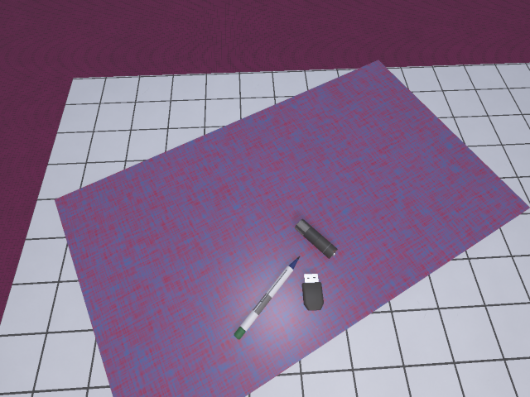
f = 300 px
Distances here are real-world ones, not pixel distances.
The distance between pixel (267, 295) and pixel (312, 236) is 8 cm.
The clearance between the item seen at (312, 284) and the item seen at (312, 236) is 2 cm.
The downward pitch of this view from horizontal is 64°.
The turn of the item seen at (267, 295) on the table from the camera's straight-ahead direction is 38°.
